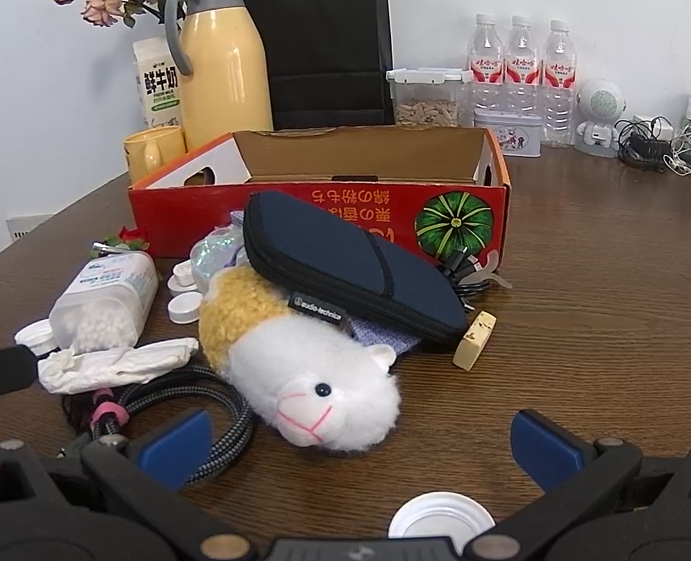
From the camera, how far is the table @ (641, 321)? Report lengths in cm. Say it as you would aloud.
twenty-eight centimetres

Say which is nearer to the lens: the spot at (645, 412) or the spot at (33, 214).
the spot at (645, 412)

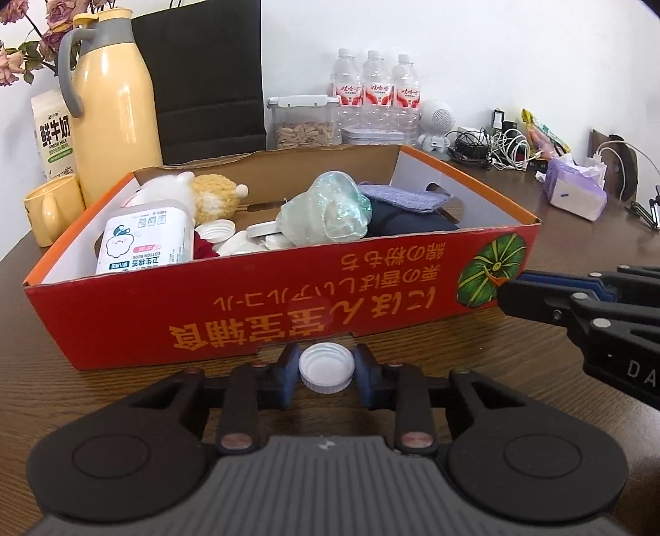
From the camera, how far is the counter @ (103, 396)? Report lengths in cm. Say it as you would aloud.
fourteen centimetres

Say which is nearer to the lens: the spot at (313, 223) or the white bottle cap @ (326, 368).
the white bottle cap @ (326, 368)

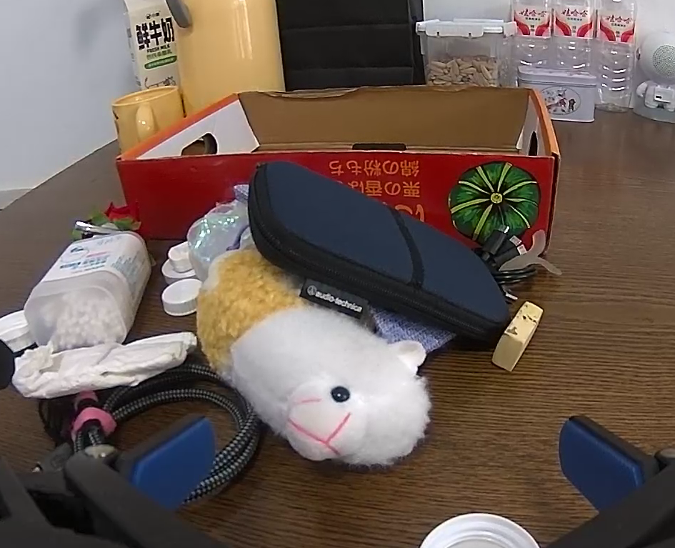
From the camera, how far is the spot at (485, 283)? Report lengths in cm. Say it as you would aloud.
twenty-seven centimetres

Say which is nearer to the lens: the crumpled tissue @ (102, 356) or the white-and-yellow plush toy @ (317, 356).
the white-and-yellow plush toy

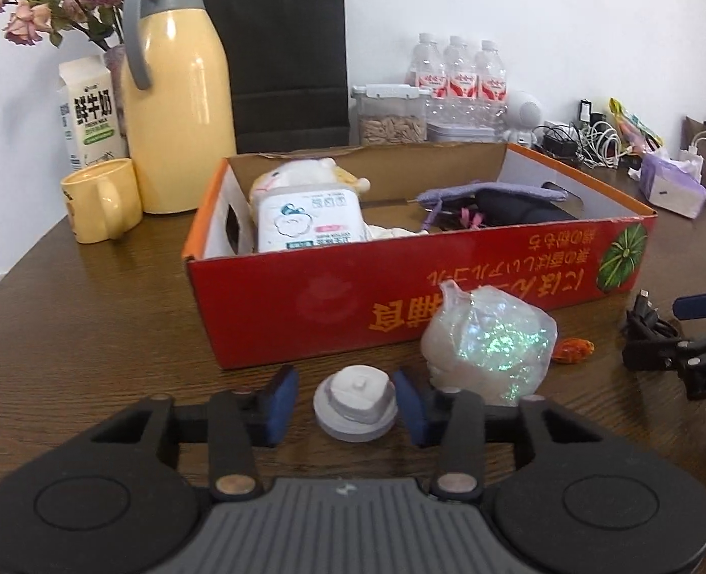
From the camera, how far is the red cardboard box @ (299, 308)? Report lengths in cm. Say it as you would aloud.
eighteen centimetres

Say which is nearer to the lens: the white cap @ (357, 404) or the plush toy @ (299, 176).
the white cap

